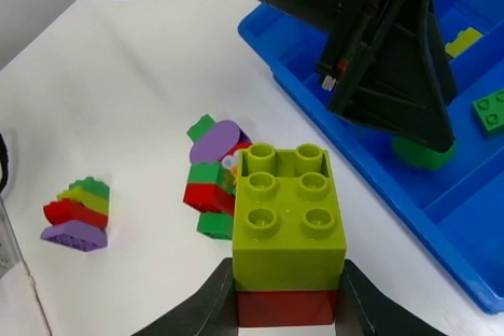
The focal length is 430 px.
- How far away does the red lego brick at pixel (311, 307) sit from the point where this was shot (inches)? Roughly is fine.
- 5 in or so.
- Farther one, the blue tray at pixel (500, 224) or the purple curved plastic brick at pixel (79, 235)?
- My answer is the purple curved plastic brick.
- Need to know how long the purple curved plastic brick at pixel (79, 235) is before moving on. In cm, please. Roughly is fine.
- Maybe 6 cm.
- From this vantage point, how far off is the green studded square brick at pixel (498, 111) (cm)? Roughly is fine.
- About 36 cm from the camera.
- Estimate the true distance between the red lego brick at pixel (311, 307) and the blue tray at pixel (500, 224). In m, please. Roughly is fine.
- 0.27 m
